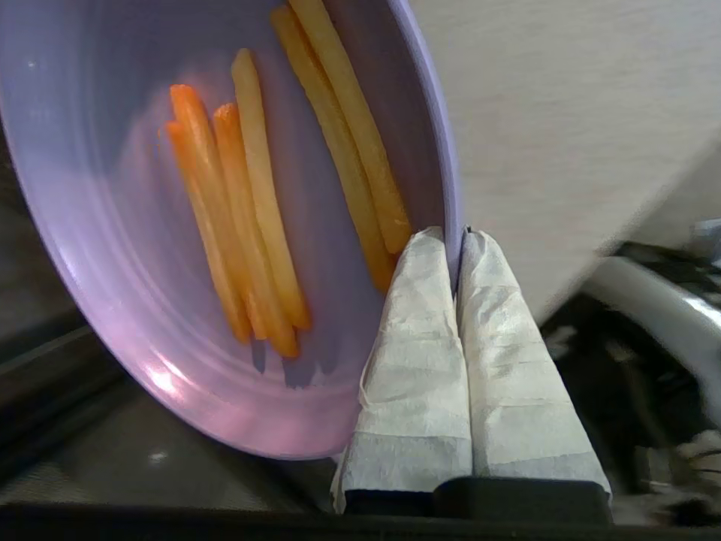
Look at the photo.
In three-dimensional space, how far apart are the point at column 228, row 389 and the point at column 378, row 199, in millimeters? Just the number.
110
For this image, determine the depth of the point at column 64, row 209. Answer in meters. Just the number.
0.21
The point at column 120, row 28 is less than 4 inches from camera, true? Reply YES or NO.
NO.
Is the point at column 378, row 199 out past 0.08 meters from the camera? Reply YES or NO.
YES.
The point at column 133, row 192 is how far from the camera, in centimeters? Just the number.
22
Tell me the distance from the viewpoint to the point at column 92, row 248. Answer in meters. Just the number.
0.22
